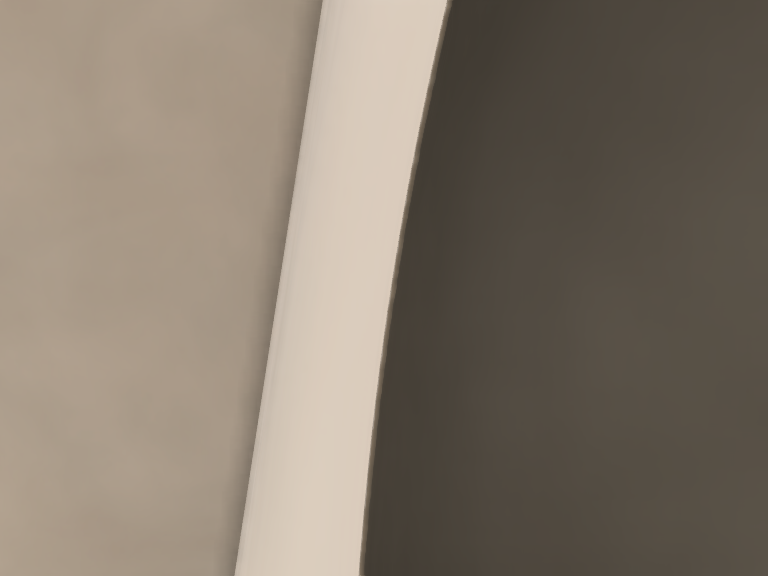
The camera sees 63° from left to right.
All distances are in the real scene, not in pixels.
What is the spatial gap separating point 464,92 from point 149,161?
2.201ft

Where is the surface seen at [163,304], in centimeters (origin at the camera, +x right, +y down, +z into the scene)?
(-37.7, 2.8, 106.7)

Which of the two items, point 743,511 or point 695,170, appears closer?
point 743,511

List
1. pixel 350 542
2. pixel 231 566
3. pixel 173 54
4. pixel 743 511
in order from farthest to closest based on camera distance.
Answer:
pixel 231 566 > pixel 173 54 > pixel 743 511 > pixel 350 542

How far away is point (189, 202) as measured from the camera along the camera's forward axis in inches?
41.30

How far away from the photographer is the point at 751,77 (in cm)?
19.3

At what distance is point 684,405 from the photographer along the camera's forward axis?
20.1cm

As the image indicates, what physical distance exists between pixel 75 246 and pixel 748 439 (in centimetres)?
106.1

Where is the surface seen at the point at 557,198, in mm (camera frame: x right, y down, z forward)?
(89, -46, 320)

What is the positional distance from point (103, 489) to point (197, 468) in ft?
0.538

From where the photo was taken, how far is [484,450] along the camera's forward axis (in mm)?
367

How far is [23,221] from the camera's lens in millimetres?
1015

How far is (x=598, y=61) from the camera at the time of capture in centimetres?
29.8

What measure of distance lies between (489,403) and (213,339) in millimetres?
803

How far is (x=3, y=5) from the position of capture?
96.6 cm

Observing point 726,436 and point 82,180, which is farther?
point 82,180

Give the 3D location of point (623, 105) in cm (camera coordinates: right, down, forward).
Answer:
(10.3, -7.8, 26.8)

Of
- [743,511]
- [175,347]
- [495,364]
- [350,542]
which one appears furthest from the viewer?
[175,347]

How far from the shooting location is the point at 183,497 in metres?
1.121

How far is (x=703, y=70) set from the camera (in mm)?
217

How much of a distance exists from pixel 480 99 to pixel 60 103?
31.34 inches

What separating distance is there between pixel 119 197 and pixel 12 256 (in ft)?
0.646

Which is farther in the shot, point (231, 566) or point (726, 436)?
point (231, 566)
